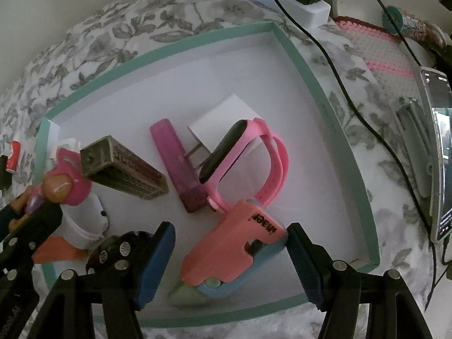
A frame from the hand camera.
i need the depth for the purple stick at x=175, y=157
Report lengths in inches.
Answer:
5.9 inches.
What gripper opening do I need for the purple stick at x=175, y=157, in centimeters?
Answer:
1.9 centimeters.
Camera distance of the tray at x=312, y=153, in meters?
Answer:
0.149 meters.
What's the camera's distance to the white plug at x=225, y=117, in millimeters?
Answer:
134 millimeters.
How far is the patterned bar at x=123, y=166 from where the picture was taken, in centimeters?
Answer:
8.7 centimeters.
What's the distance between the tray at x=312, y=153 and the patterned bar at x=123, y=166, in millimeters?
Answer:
132 millimeters.
